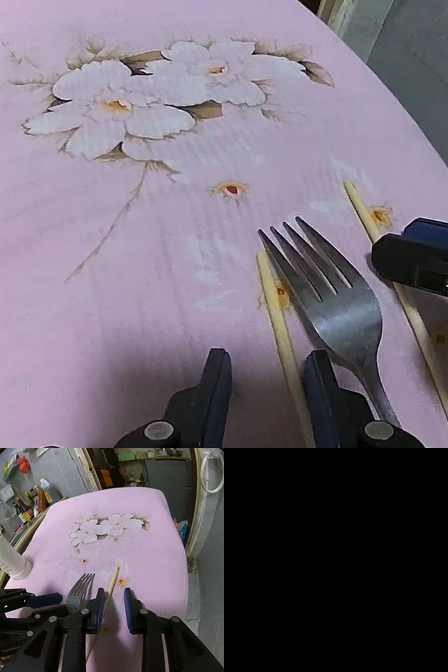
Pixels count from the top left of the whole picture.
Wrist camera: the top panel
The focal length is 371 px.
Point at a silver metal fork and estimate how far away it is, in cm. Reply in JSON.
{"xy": [333, 301], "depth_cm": 12.8}
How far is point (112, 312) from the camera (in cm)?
12.1
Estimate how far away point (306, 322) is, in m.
0.13
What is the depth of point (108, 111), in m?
0.17
